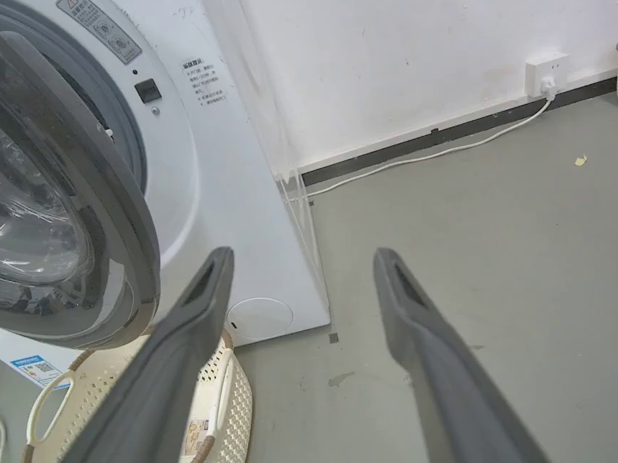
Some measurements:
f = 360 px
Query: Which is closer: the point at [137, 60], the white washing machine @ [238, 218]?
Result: point at [137, 60]
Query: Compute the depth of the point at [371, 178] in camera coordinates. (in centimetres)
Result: 101.0
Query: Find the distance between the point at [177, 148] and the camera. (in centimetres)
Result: 42.6
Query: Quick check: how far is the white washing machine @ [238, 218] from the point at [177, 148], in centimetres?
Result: 11.7
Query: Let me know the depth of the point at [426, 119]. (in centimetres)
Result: 98.2
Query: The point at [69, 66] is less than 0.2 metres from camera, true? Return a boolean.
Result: False
